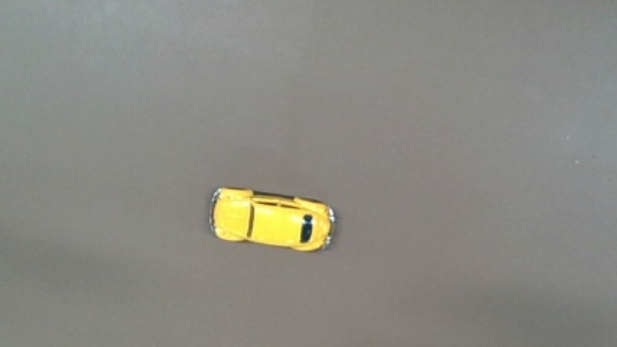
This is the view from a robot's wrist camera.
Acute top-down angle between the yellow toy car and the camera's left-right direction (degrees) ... 5
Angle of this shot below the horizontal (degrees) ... 83
